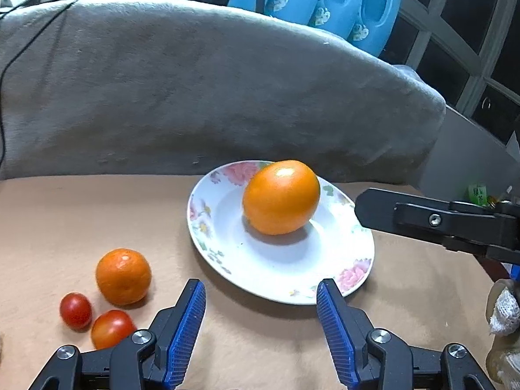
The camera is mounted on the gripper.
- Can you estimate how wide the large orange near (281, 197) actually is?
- Around 7 centimeters across.
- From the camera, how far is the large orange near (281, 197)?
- About 22 centimeters.
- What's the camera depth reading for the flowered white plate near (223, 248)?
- Somewhere near 22 centimeters.
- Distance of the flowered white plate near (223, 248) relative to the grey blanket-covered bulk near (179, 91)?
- 16 centimeters
